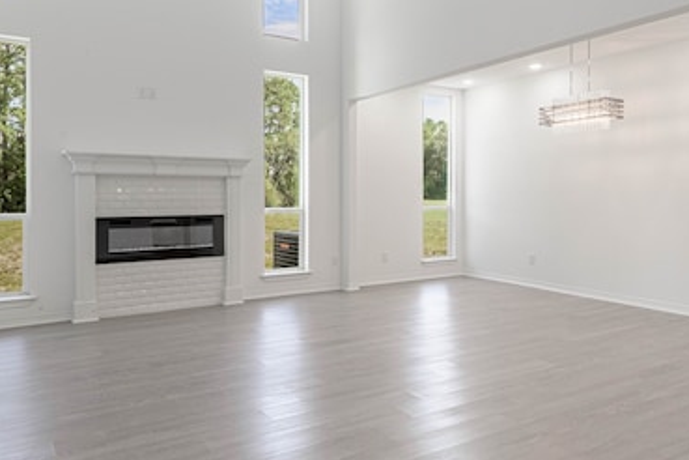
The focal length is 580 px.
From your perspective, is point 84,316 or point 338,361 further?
point 84,316

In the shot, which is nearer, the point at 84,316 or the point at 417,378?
the point at 417,378

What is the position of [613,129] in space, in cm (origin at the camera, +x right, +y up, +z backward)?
(306, 114, -641)

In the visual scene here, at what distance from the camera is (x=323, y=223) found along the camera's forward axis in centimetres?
734

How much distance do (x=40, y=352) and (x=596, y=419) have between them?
3.99 meters

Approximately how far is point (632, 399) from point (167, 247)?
467 cm

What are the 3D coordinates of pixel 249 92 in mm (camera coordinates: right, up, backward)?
(-1103, 1612, -6754)

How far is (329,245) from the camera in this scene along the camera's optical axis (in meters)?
7.40

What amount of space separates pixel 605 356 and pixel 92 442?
11.1ft

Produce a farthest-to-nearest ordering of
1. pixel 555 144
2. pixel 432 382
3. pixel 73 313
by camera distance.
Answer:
pixel 555 144 > pixel 73 313 > pixel 432 382

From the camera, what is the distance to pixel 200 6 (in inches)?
253

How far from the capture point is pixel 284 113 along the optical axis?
281 inches

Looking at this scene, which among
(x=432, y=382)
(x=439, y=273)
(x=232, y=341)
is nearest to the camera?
(x=432, y=382)

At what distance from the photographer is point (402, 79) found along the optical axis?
6362 mm

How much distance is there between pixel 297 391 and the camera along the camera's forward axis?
3.60 meters

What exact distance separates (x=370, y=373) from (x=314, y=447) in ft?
3.86

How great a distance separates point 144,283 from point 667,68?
584cm

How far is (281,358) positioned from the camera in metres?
4.36

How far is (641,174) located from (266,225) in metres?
4.29

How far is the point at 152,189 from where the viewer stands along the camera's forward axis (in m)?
6.18

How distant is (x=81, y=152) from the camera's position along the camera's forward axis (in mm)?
5733

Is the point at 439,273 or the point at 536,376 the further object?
the point at 439,273

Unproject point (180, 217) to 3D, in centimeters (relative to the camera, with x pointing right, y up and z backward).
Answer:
(-176, 14, -633)
